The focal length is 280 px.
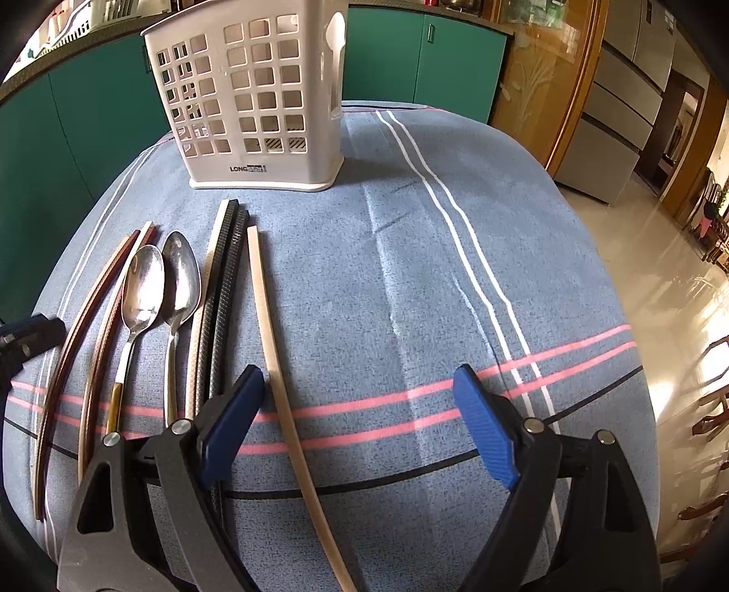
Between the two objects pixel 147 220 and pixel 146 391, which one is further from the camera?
pixel 147 220

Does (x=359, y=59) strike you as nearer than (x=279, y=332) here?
No

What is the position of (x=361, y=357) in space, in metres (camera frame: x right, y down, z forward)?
(0.001, 0.029, 0.130)

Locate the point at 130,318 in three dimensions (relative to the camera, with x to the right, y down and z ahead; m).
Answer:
(-0.139, 0.014, 0.126)

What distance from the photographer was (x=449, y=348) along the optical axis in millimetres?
134

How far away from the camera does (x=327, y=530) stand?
0.08m

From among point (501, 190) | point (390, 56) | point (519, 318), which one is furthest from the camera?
point (390, 56)

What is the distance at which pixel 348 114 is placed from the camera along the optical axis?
0.951 feet

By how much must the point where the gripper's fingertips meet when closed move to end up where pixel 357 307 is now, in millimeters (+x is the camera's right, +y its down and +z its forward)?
(-3, -30, 17)

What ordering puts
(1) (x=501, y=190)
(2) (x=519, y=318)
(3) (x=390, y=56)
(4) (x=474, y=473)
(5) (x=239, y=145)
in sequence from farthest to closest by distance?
(3) (x=390, y=56)
(1) (x=501, y=190)
(5) (x=239, y=145)
(2) (x=519, y=318)
(4) (x=474, y=473)

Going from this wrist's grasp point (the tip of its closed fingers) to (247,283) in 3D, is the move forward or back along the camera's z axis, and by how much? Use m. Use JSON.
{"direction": "forward", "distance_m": 0.022}

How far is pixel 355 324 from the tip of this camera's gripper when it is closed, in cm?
2.5

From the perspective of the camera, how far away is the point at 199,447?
0.201 ft

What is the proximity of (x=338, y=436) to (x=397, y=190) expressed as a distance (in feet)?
0.57

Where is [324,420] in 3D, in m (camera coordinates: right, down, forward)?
(-0.016, 0.054, 0.112)

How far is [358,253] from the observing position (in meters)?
0.17

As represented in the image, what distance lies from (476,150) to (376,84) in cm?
124.6

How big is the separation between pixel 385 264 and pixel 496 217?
0.10 metres

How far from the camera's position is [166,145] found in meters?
0.26

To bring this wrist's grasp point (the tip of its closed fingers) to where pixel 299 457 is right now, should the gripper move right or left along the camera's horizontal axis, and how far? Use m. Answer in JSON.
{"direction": "left", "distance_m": 0.027}

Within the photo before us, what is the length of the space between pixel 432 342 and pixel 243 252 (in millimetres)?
125

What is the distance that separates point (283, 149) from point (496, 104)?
153.2cm

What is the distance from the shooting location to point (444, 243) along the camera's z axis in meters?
0.17

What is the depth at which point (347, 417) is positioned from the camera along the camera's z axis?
11.3 centimetres

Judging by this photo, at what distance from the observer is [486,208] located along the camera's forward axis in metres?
0.20

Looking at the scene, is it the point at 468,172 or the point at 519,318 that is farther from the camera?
the point at 468,172

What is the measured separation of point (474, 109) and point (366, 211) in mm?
1481
